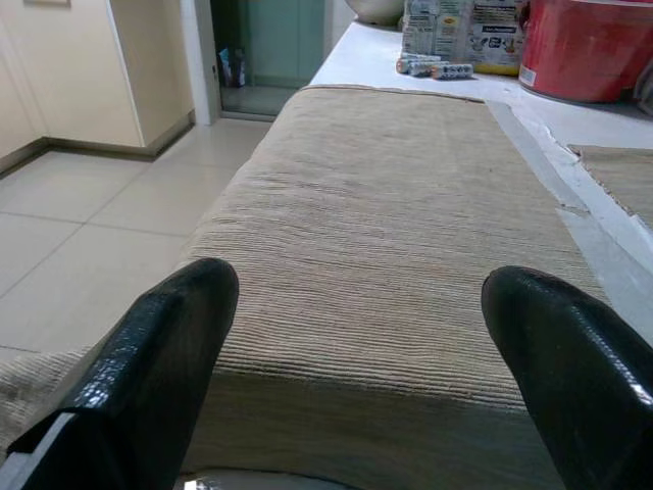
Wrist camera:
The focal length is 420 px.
Which is the more distant of the surface at (255,213) and the surface at (490,195)?
The surface at (490,195)
Which is the more distant of the surface at (458,170) and the surface at (17,379)?
The surface at (458,170)
Which is the more distant of the surface at (385,447) and the surface at (636,47)?
The surface at (636,47)
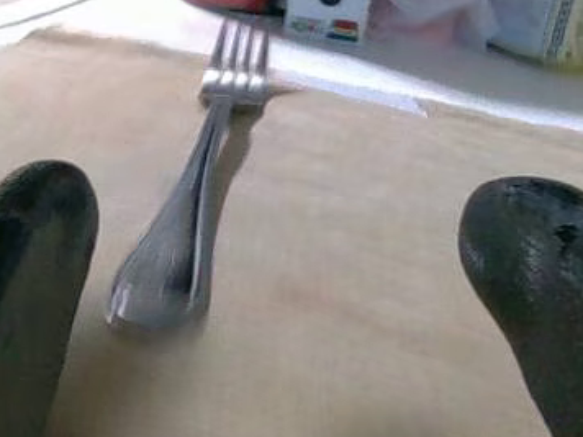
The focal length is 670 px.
Which is the more distant of the surface at (565,391) and the surface at (122,313)?
The surface at (122,313)
Which is the more distant of the surface at (174,238) and the surface at (380,421)?
The surface at (174,238)
Which is the more distant of the surface at (338,23) and the surface at (567,125)?
The surface at (338,23)
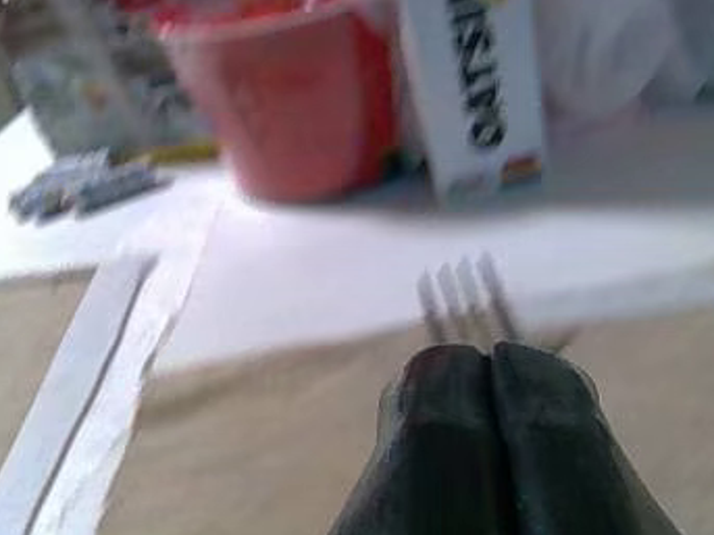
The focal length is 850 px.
Which is the more distant of the surface at (481,327) and the surface at (369,5)?
The surface at (369,5)
Which is the more distant of the surface at (219,523) and the surface at (84,338)?
The surface at (84,338)
Which is the more distant of the surface at (265,515) and the surface at (167,190)?
The surface at (167,190)
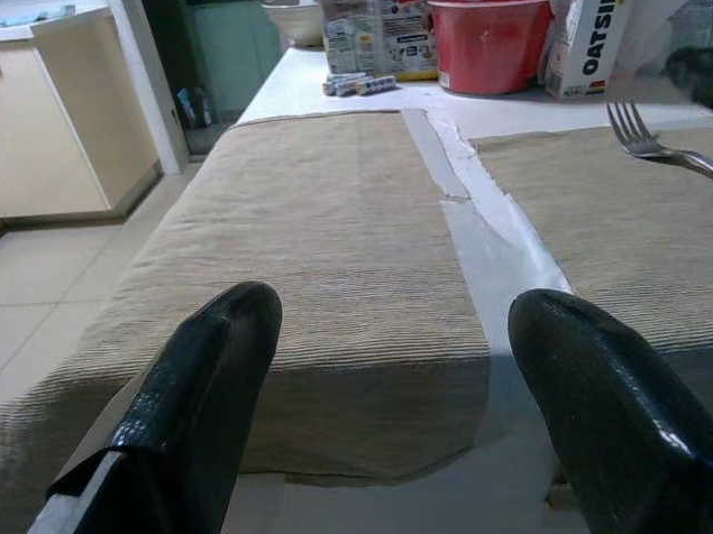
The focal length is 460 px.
Which is the more distant of the surface at (680,404) and the surface at (404,465)?
The surface at (404,465)
Which is the more distant of the surface at (335,208) and the surface at (590,92)?
The surface at (590,92)
Which is the more distant of the surface at (487,444) and the surface at (360,365)?
The surface at (487,444)
